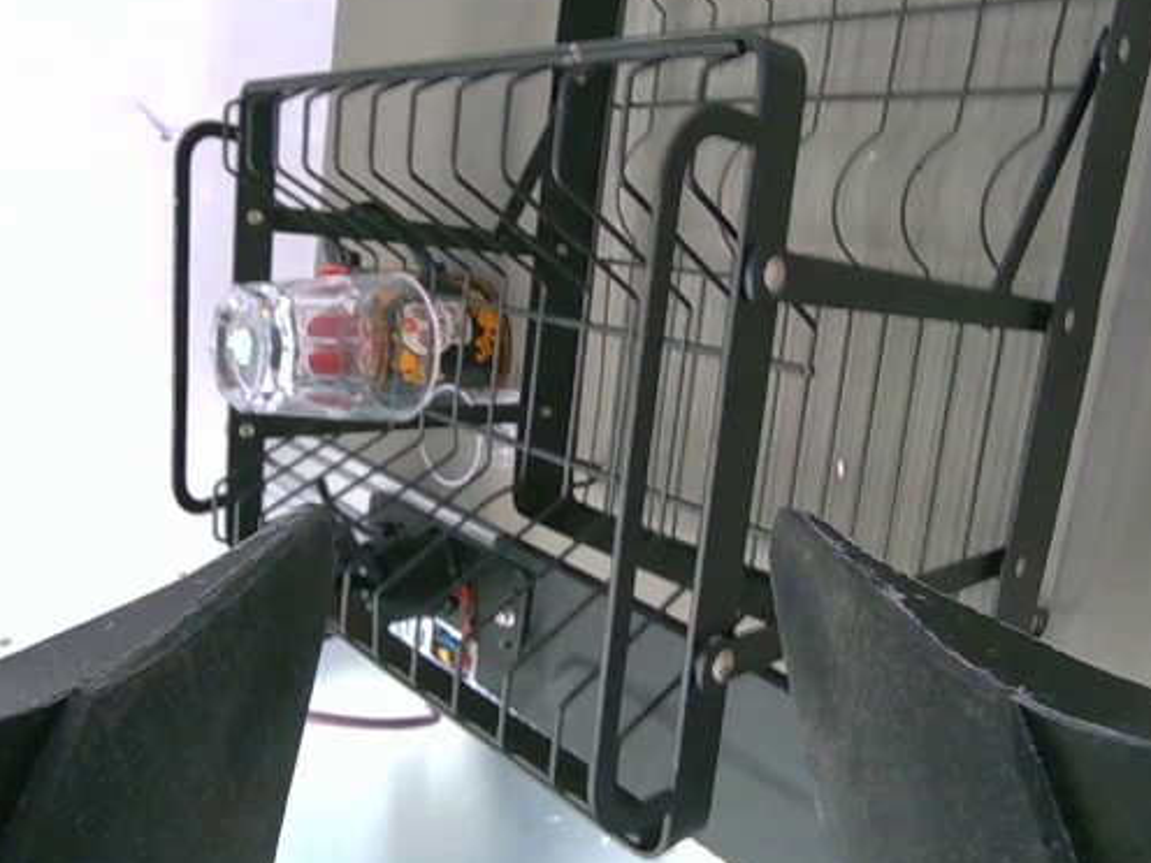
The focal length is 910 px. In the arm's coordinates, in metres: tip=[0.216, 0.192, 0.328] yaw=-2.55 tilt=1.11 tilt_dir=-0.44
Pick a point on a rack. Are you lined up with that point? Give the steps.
Rack: at (783, 223)
Going straight down, the gripper lands at: (1103, 453)
Gap right in the picture ≈ -0.009 m
Gap up in the picture ≈ 0.062 m
Picture right, in the arm's axes = (cos(yaw), sin(yaw)) = (cos(-2.55), sin(-2.55)) = (-0.830, -0.558)
Picture up, in the arm's axes = (-sin(yaw), cos(yaw)) = (0.558, -0.830)
Move = gap right × picture right + gap up × picture up = -0.009 × (-0.830, -0.558) + 0.062 × (0.558, -0.830) = (0.042, -0.046) m
Goal = tip + move = (0.216, 0.192) + (0.042, -0.046) = (0.258, 0.146) m
Length of the move = √(0.042² + (-0.046)²) = 0.062 m
Lined up (within 0.02 m)? 0.062 ≥ 0.02, so no
